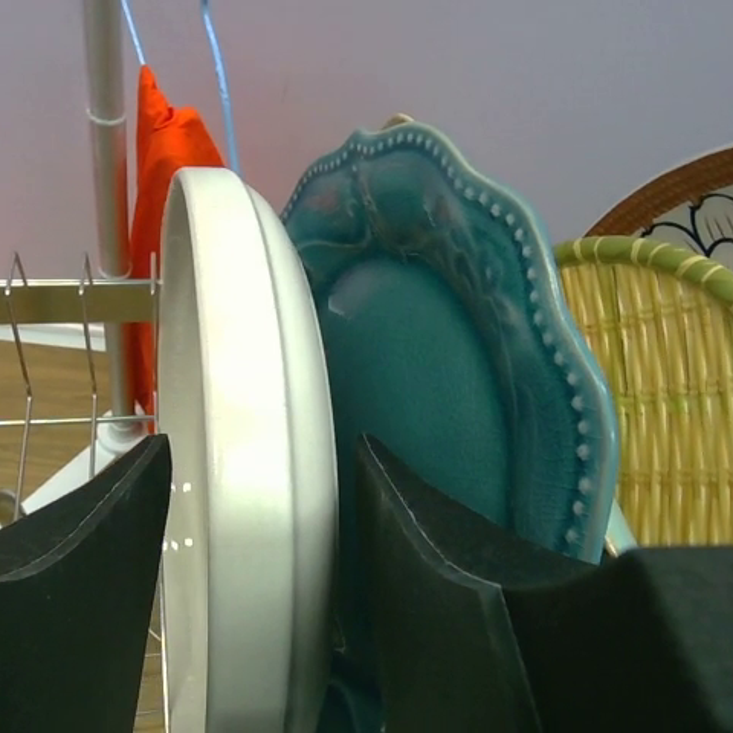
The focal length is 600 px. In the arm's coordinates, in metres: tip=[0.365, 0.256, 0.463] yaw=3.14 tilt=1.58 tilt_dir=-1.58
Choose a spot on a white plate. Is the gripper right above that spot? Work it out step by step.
White plate: at (243, 400)
Spot straight below the gripper: (259, 448)
Error right in the image: about -0.007 m
Error up in the image: about -0.019 m, after correcting for the viewing angle (in raw pixels, the point is above the landing spot)
Image right, in the arm's axes = (cos(yaw), sin(yaw)) = (cos(3.14), sin(3.14)) = (-1.000, 0.002)
Image up, in the arm's axes = (-sin(yaw), cos(yaw)) = (-0.002, -1.000)
Move = error right * image right + error up * image up = -0.007 * (-1.000, 0.002) + (-0.019) * (-0.002, -1.000) = (0.007, 0.019) m
Target = tip + move = (0.365, 0.256) + (0.007, 0.019) = (0.372, 0.275) m
Distance to move = sqrt(0.007^2 + 0.019^2) = 0.02025 m
Lined up (within 0.02 m)? 0.02025 >= 0.02, so no
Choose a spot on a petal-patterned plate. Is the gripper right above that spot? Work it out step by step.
Petal-patterned plate: at (460, 362)
Spot straight below the gripper: (259, 448)
Error right in the image: about 0.038 m
Error up in the image: about 0.000 m
Image right, in the arm's axes = (cos(yaw), sin(yaw)) = (cos(3.14), sin(3.14)) = (-1.000, 0.002)
Image up, in the arm's axes = (-sin(yaw), cos(yaw)) = (-0.002, -1.000)
Move = error right * image right + error up * image up = 0.038 * (-1.000, 0.002) + 0.000 * (-0.002, -1.000) = (-0.038, 0.000) m
Target = tip + move = (0.365, 0.256) + (-0.038, 0.000) = (0.327, 0.256) m
Distance to move = sqrt((-0.038)^2 + 0.000^2) = 0.038 m
Lined up (within 0.02 m)? 0.038 >= 0.02, so no
